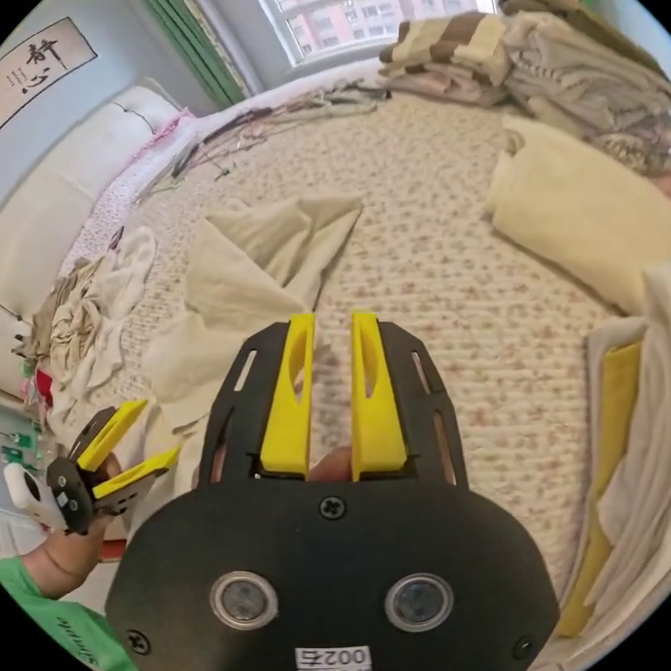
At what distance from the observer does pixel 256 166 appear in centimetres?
60.1

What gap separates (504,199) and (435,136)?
0.997 ft

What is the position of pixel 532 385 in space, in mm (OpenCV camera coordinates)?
(201, 54, 201)

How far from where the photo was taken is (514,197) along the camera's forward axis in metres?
0.23

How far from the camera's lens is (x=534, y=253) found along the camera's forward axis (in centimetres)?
24.5

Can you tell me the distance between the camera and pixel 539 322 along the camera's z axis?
0.22m

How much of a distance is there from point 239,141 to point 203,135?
1.792 feet

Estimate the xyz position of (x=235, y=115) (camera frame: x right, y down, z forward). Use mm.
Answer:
(-556, -1201, 948)

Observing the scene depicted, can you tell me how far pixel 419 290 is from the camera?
285mm

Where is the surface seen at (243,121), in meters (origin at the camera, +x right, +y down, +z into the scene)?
(-0.455, -1.043, 0.868)

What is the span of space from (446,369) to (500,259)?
16.1 centimetres

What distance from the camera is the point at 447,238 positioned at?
29.8 cm

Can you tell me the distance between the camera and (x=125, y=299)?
19.96 inches

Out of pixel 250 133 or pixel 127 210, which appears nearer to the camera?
pixel 250 133

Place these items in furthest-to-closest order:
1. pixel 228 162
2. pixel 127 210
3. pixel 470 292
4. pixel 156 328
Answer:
1. pixel 127 210
2. pixel 228 162
3. pixel 156 328
4. pixel 470 292

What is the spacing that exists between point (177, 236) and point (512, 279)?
78.8 cm

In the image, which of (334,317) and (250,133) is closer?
(334,317)

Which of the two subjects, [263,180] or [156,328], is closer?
[156,328]

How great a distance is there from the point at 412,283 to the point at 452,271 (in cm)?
5.3

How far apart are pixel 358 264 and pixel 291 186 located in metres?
0.31

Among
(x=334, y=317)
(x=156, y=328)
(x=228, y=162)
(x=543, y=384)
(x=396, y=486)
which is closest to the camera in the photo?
(x=396, y=486)

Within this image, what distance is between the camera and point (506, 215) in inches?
9.64

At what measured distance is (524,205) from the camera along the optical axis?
0.735 feet
